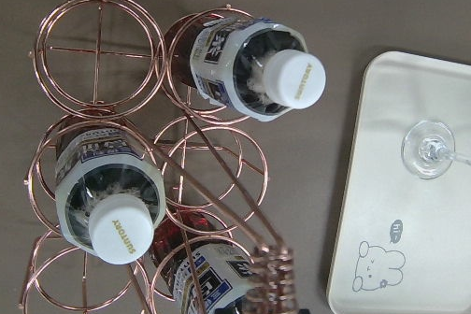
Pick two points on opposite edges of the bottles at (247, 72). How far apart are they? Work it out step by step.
Real span ≈ 6.3 cm
Opposite edges: (235, 108), (266, 18)
Span in pixels = √((266 - 235)² + (108 - 18)²) = 95 px
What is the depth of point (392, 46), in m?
0.49
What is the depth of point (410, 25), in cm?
49.1
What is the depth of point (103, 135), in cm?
31.4
